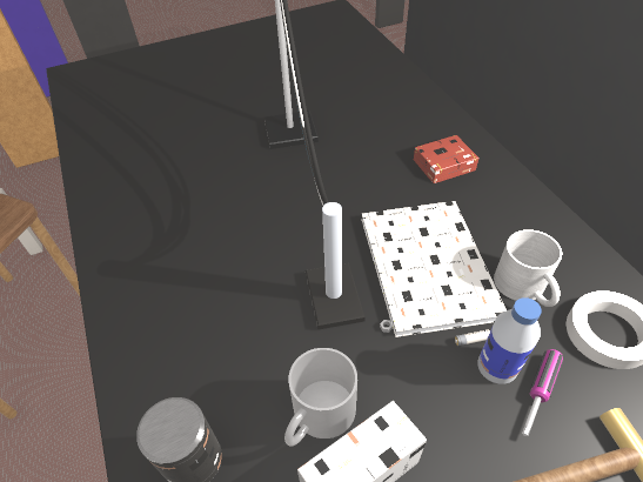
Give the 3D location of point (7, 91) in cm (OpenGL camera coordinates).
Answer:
(-118.5, 56.5, -191.4)

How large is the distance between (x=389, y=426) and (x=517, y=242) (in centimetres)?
37.0

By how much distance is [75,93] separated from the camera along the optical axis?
46.88 inches

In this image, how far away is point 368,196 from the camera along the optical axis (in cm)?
91.9

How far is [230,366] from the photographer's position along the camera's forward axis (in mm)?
694

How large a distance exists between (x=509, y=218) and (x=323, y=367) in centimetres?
44.5

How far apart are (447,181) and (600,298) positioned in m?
0.335

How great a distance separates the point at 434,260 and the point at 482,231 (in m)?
0.121

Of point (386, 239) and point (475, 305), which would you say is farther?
point (386, 239)

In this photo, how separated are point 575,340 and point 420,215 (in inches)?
12.16

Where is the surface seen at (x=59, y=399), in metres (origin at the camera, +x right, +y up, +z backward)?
(-0.760, -0.458, -1.403)

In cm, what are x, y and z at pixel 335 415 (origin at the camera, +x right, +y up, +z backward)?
(1.7, -20.5, -57.1)

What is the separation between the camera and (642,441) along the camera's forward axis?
583 millimetres

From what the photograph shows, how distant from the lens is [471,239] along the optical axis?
82.1 cm

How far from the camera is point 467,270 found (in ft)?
2.547

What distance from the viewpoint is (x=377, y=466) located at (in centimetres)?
51.8

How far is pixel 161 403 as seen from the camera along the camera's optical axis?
0.543 m

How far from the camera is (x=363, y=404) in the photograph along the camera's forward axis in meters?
0.649

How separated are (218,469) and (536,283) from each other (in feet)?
1.659
